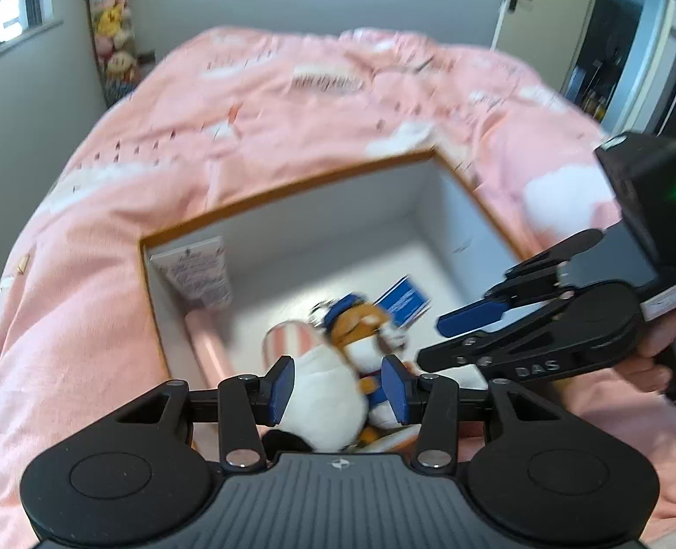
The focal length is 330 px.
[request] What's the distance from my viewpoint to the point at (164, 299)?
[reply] 24.0 cm
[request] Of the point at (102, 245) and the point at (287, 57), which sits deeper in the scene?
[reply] the point at (287, 57)
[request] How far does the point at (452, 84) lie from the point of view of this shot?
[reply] 80.9 cm
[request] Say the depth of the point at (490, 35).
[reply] 161.1 cm
